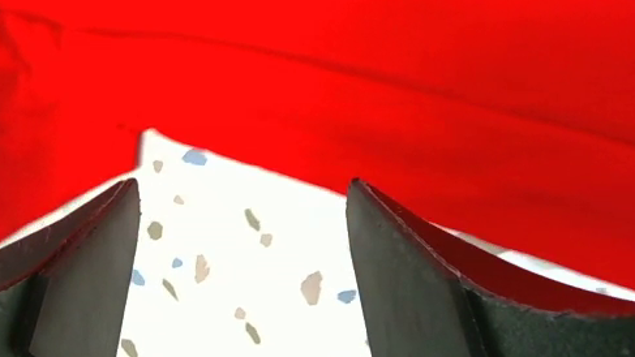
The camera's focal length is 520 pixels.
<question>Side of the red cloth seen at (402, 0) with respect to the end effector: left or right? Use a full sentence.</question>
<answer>The red cloth seen at (402, 0) lies to the gripper's right.</answer>
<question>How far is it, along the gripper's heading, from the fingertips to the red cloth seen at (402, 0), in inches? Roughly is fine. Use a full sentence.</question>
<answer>The forward offset of the red cloth seen at (402, 0) from the gripper's fingertips along the gripper's axis is 4in.</answer>
